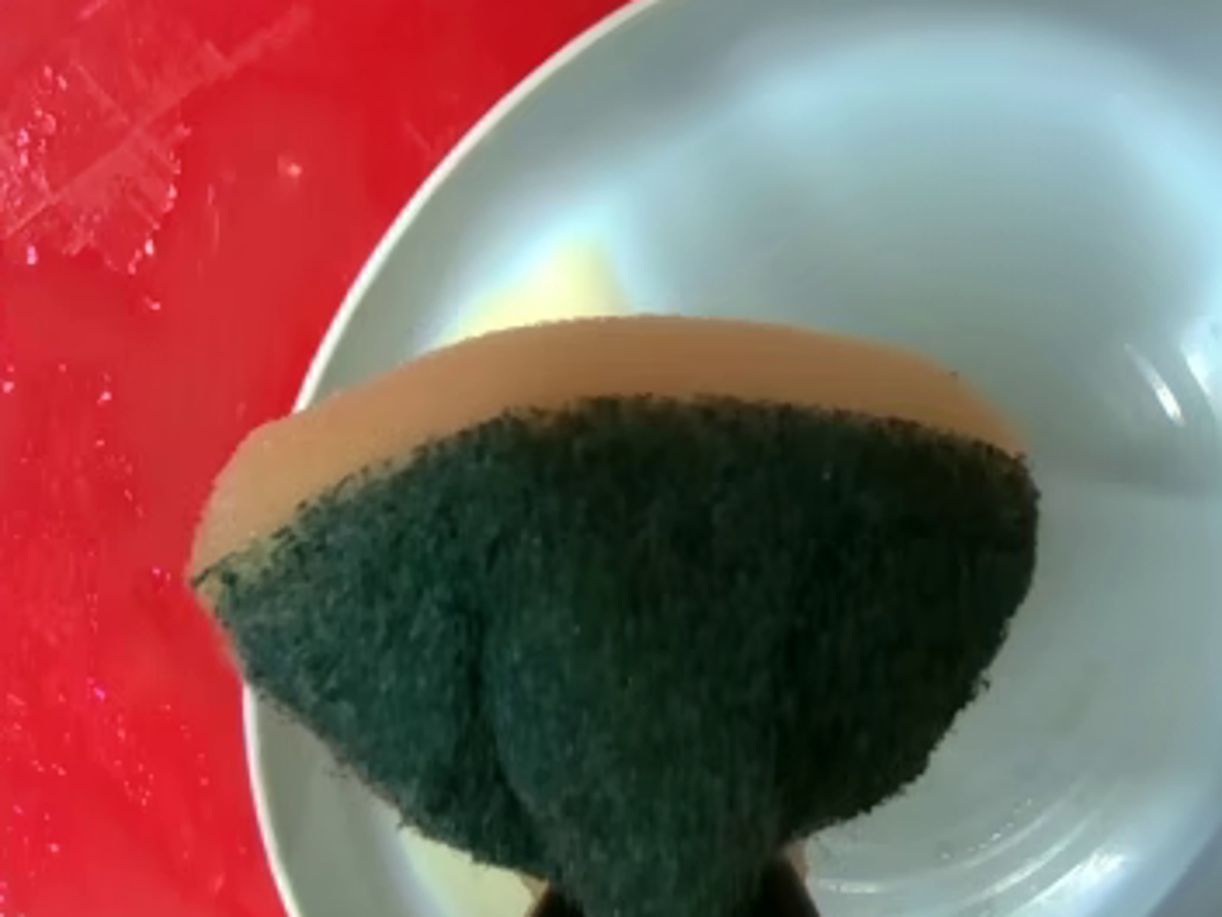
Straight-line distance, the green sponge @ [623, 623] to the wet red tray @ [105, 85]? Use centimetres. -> About 9.9 cm, straight-line.
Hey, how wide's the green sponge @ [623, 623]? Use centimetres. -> I'd put it at 3.9 cm.
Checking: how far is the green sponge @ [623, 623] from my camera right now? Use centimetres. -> It's roughly 7.3 cm from the lens.
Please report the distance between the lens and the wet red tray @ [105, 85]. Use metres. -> That's 0.127 m.
